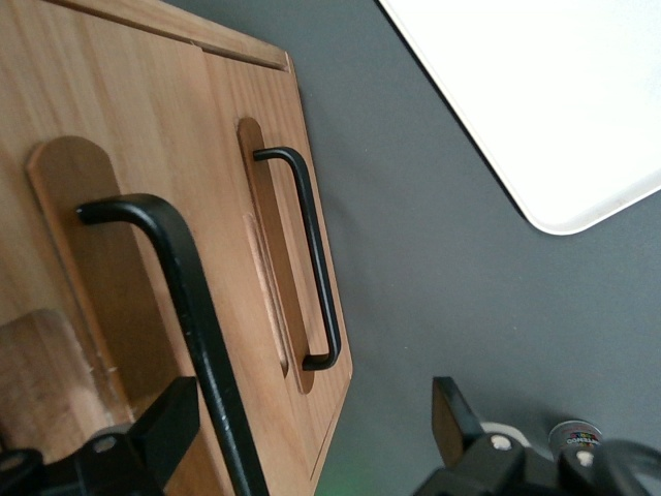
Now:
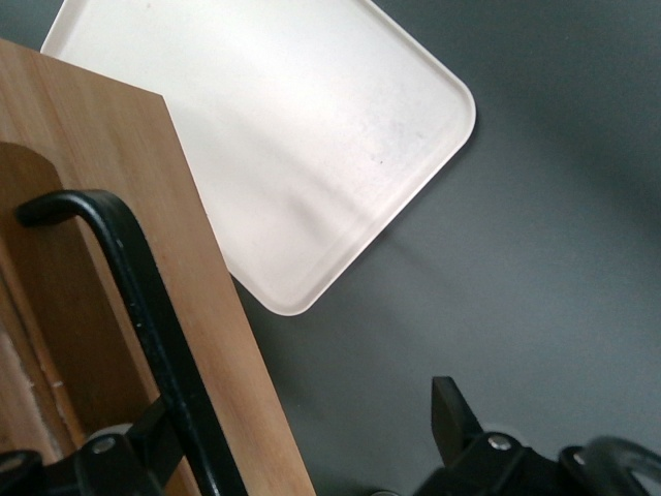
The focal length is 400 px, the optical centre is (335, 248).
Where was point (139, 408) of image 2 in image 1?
moved
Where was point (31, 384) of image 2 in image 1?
moved
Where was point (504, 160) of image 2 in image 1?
out of view
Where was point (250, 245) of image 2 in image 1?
[527, 148]
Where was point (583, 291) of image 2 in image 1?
out of view
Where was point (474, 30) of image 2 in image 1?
out of view
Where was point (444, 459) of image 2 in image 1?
on the gripper
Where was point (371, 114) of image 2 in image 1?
out of view
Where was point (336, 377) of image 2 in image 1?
[572, 307]
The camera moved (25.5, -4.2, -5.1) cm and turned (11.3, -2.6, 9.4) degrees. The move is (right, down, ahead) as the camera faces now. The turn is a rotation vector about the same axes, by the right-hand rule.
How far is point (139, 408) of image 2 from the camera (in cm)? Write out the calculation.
Match in image 1: it moved, so can't triangulate
Depth ≈ 14.1 cm
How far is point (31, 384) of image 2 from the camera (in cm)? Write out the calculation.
Match in image 1: it moved, so can't triangulate
Depth ≈ 11.2 cm
